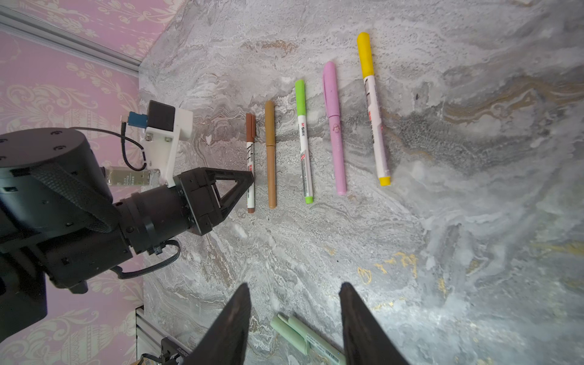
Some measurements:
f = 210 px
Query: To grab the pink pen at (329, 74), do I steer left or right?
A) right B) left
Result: A
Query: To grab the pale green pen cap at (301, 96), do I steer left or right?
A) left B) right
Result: B
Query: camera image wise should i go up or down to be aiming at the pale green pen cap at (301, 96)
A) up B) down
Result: A
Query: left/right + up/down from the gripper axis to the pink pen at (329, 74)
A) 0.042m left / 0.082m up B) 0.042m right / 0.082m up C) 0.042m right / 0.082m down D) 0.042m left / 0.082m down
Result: B
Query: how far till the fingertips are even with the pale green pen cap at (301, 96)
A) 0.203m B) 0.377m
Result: A
